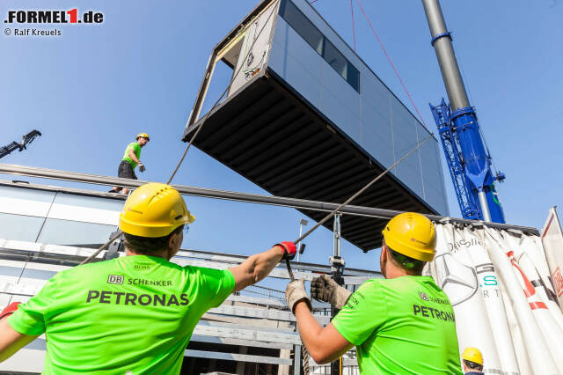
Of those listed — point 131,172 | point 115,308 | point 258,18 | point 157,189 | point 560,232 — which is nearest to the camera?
point 115,308

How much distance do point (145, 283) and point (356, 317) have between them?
1017 mm

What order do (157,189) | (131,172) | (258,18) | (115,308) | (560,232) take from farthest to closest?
1. (258,18)
2. (131,172)
3. (560,232)
4. (157,189)
5. (115,308)

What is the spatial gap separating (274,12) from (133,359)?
9.39 meters

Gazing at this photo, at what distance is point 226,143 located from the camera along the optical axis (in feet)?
33.6

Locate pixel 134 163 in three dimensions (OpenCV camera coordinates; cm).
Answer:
(-361, -59, 794)

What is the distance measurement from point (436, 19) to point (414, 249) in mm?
10234

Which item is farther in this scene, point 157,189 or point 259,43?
point 259,43

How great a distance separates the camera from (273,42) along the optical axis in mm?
8219

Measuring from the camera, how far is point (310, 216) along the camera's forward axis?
42.1 feet

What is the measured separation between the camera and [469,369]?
3355 millimetres

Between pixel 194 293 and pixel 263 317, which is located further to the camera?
pixel 263 317

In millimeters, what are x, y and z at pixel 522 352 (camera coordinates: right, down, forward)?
(2432, 1661, 3262)

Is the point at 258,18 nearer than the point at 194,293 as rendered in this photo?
No

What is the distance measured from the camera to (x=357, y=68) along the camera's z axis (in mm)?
11023

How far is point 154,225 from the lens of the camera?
5.28ft

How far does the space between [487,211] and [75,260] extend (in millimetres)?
7999

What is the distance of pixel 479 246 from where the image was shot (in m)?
3.75

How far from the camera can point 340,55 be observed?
10.6m

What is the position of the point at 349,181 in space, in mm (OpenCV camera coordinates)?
(2339, -196, 11109)

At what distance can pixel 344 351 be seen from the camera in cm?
164

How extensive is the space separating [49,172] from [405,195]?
10099 mm

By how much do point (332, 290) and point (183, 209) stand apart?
1.22 meters
